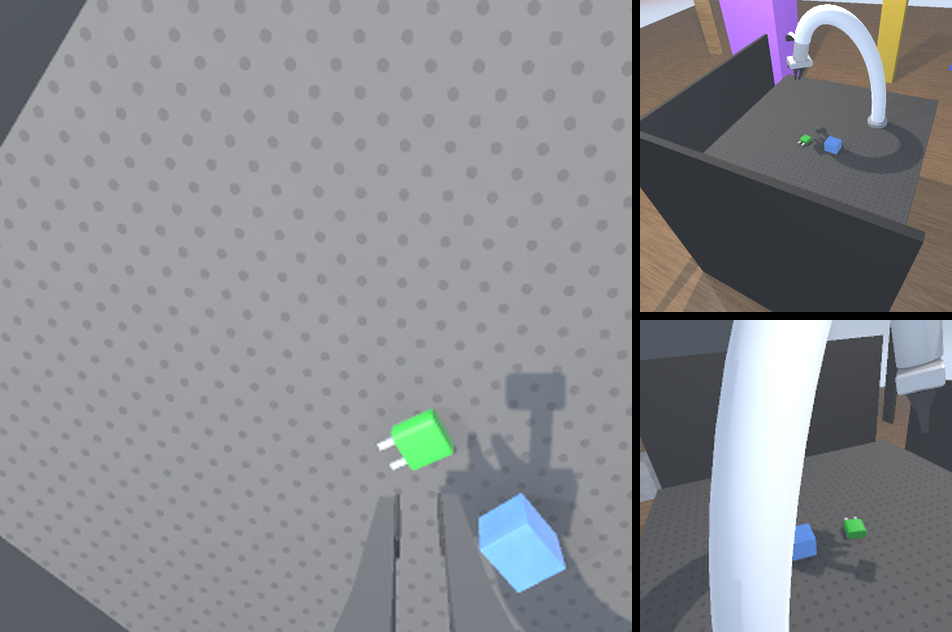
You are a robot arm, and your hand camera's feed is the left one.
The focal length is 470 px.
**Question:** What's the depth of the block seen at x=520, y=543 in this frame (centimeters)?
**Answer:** 34.3 cm

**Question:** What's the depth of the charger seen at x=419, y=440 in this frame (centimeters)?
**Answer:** 37.5 cm

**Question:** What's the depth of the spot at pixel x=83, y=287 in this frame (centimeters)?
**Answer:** 46.1 cm

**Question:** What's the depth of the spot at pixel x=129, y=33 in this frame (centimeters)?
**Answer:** 39.9 cm

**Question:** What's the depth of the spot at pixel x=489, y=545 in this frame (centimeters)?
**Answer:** 35.2 cm

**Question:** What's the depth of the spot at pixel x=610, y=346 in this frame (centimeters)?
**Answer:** 33.3 cm

